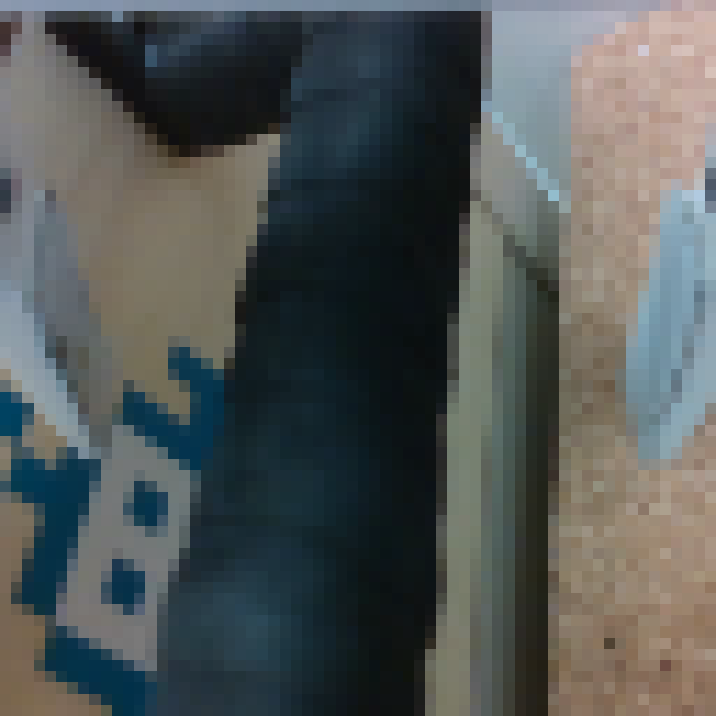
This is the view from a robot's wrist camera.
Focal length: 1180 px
How far is the spot at pixel 318,676 from me, looking through this camera?
Options: 12.3 centimetres | 5.8 centimetres | 2.7 centimetres
12.3 centimetres
Distance from camera: which is greater, the spot at pixel 195,363 or the spot at pixel 296,553?
Options: the spot at pixel 195,363 | the spot at pixel 296,553
the spot at pixel 195,363
Depth of the spot at pixel 83,531 from the viewer?
Options: 76.9 centimetres | 150.3 centimetres | 39.4 centimetres | 20.2 centimetres
20.2 centimetres
The spot at pixel 352,173 is how far from the camera?
Options: 8.7 centimetres | 16.2 centimetres
16.2 centimetres
In the actual world, the spot at pixel 296,553 is how far from the spot at pixel 195,363?
Options: 22.6 centimetres | 101.8 centimetres | 10.7 centimetres | 48.0 centimetres
10.7 centimetres
What depth does the camera see the spot at pixel 397,162 at?
Options: 11.5 centimetres | 16.3 centimetres
16.3 centimetres
